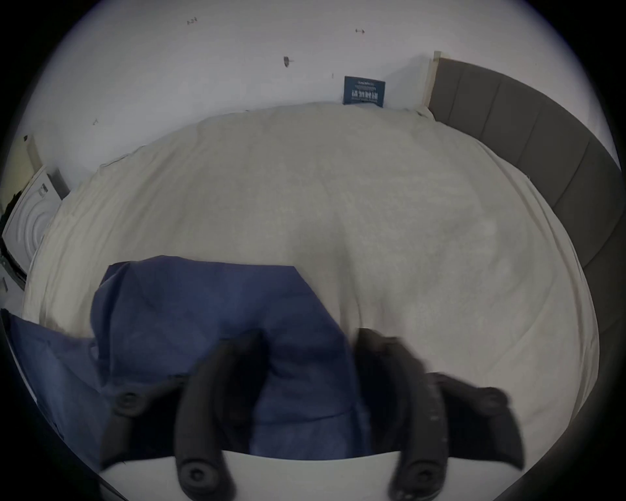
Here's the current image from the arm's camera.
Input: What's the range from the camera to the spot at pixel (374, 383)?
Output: 2.8 inches
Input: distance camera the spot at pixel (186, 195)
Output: 7.1 inches
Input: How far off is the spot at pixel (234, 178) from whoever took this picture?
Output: 7.6 inches
